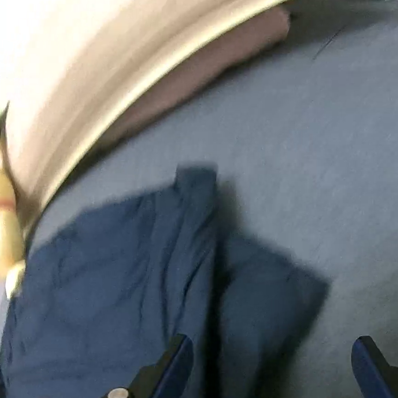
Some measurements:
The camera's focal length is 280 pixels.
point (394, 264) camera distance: 13.4 cm.
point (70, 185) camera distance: 67.7 cm.
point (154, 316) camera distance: 16.9 cm.
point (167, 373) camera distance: 8.1 cm.
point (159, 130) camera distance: 51.6 cm.
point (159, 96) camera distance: 54.4 cm.
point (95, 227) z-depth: 28.0 cm.
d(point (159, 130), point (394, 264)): 45.6 cm.
